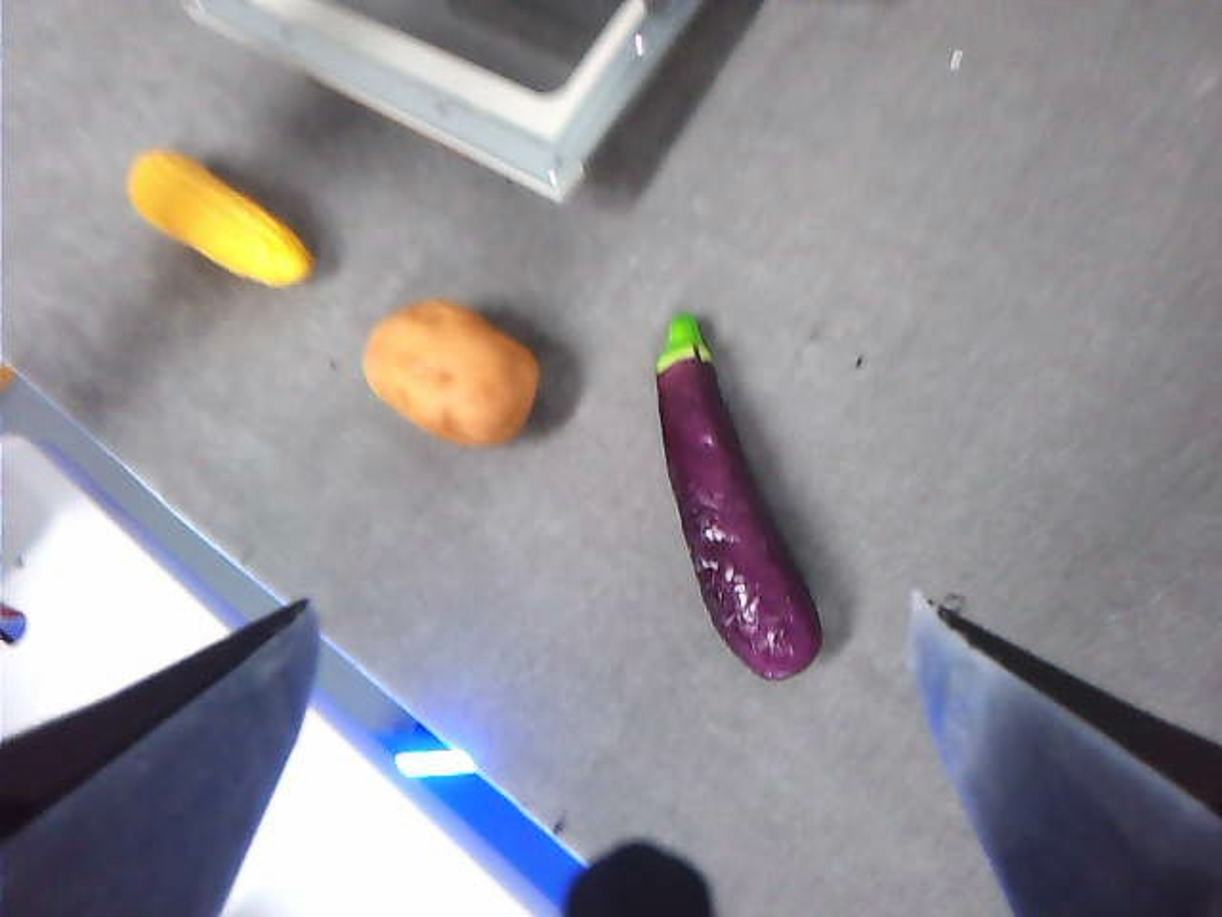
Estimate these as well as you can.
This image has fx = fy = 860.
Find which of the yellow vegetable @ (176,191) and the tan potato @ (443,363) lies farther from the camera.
the yellow vegetable
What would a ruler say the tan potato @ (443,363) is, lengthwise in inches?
3.4 inches
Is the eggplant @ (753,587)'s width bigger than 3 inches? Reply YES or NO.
NO
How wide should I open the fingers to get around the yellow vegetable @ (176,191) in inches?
1.6 inches
